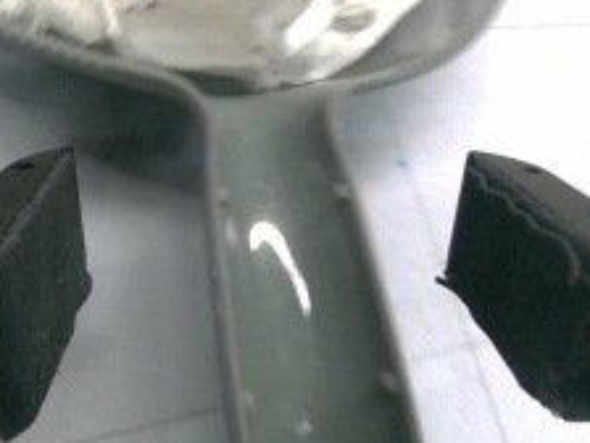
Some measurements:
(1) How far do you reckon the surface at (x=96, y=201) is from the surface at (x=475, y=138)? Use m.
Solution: 0.105 meters
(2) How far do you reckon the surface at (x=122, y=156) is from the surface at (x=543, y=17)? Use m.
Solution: 0.147 meters
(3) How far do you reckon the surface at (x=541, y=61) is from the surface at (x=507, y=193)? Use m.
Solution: 0.111 meters
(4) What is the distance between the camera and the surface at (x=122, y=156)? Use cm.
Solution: 12.9 centimeters
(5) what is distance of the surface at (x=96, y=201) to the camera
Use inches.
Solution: 4.8 inches
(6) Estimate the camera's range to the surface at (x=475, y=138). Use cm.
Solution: 16.5 centimeters
